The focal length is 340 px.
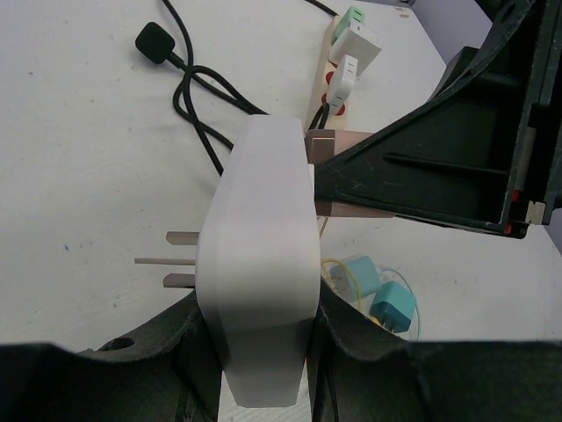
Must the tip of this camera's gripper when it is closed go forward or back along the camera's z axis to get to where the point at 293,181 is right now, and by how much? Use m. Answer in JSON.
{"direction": "back", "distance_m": 0.041}

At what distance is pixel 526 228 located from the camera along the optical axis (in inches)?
5.68

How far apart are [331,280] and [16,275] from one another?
0.953ft

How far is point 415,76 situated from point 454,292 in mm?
409

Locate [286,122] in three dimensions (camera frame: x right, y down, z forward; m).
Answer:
(0.000, -0.043, 0.162)

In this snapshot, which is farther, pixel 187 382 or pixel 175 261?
pixel 175 261

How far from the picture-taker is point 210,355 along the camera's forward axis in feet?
0.329

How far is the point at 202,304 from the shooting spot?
84mm

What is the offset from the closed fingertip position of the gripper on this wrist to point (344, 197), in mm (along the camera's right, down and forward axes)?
(33, -32, 0)

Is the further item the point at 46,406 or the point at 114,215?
the point at 114,215

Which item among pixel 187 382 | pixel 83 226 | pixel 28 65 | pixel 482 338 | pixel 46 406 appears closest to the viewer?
pixel 46 406

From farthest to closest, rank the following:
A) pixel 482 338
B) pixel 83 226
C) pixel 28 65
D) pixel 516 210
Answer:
pixel 482 338 → pixel 28 65 → pixel 83 226 → pixel 516 210

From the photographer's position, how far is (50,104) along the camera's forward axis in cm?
32.6

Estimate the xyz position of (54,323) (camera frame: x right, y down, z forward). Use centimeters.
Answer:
(-18.1, 8.5, 26.3)

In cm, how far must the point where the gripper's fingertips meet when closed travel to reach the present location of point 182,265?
19.6

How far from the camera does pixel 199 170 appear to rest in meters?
0.369

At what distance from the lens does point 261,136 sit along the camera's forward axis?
0.473 ft

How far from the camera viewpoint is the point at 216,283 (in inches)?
3.21

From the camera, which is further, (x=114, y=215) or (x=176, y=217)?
(x=176, y=217)

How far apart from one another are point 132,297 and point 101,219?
3.01 inches

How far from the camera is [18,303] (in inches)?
10.17

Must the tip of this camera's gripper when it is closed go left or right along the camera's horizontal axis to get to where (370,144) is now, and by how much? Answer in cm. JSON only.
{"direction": "right", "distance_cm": 4.4}

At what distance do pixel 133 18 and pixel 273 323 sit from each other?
45.0 centimetres

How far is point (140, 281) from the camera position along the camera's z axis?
30.2 cm

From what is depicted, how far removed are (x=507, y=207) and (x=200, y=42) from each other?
1.398 ft

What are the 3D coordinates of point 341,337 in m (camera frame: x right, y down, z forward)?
(0.012, 0.027, 0.076)

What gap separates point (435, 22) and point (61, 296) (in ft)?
2.893
